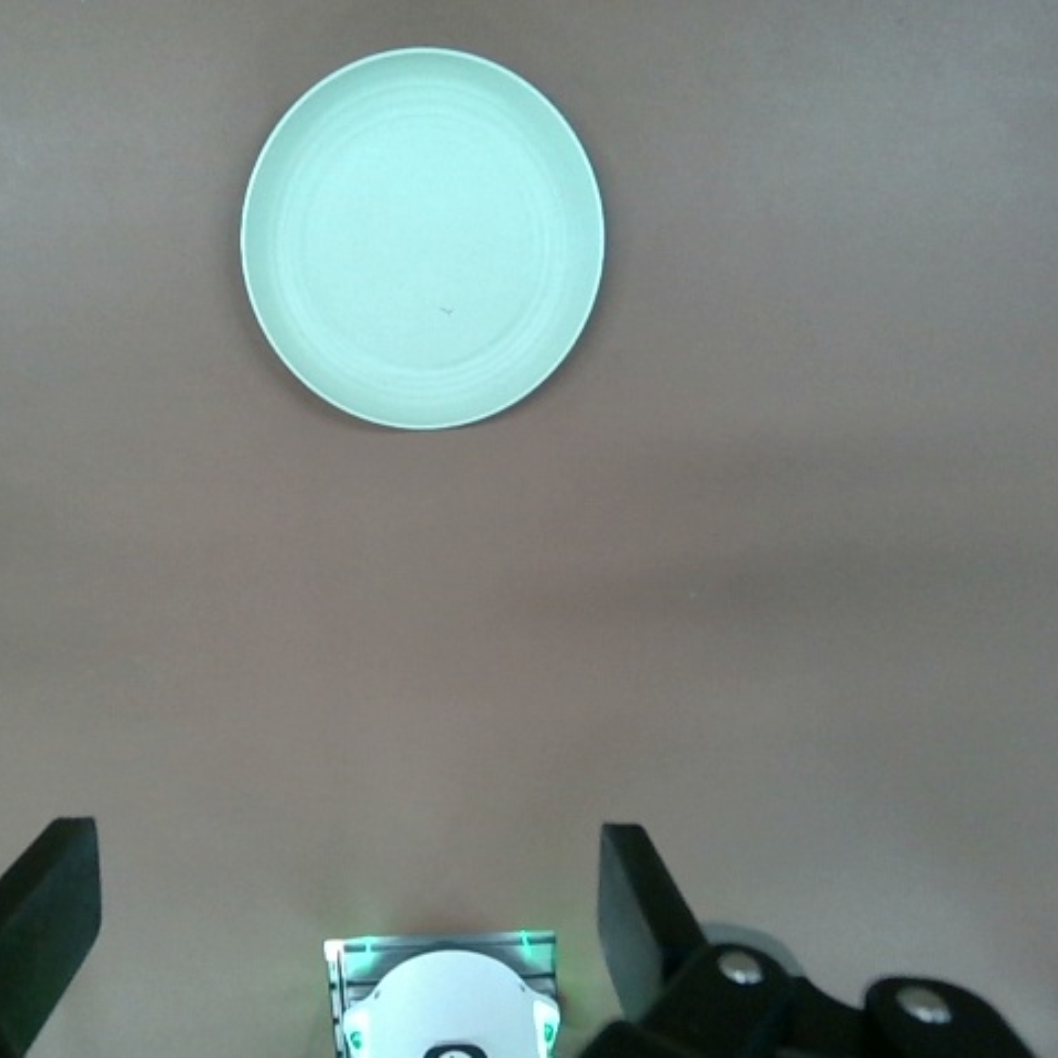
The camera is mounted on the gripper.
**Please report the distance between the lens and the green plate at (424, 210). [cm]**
54.2

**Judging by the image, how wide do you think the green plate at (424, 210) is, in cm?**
22.6

